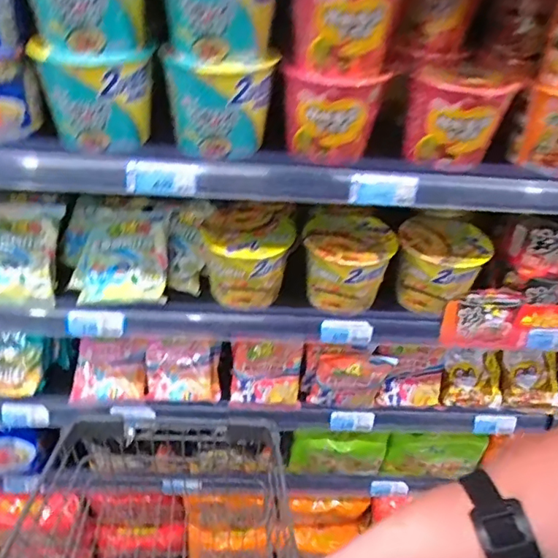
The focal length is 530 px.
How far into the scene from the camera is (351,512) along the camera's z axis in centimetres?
113.5

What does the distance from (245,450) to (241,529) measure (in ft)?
0.862

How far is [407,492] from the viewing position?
110.7cm

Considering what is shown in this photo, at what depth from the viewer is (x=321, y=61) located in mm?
592

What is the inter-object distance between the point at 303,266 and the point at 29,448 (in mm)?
623

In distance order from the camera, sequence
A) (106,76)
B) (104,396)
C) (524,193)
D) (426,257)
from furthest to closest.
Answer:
(104,396) > (426,257) > (524,193) > (106,76)

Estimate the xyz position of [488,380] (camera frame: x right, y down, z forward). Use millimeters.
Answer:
(384, 187, 967)

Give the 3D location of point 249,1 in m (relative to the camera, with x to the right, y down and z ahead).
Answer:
(-0.031, -0.287, 0.546)

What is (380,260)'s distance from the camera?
734mm

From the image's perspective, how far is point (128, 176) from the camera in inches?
25.11

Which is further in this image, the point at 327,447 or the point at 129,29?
the point at 327,447

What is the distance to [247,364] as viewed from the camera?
895mm

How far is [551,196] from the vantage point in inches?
26.71

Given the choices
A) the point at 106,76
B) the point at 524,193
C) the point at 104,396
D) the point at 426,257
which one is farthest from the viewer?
the point at 104,396

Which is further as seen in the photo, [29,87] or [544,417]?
[544,417]

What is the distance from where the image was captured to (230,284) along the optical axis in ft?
2.576

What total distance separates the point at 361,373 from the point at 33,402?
1.846 feet

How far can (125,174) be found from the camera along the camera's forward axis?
2.093 ft

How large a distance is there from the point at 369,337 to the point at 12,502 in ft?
2.651

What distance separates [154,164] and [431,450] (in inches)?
29.86

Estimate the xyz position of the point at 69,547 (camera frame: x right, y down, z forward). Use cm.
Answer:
(-43.3, 55.6, 109.2)

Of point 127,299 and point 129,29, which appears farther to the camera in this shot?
point 127,299

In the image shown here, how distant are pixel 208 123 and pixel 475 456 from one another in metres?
0.816
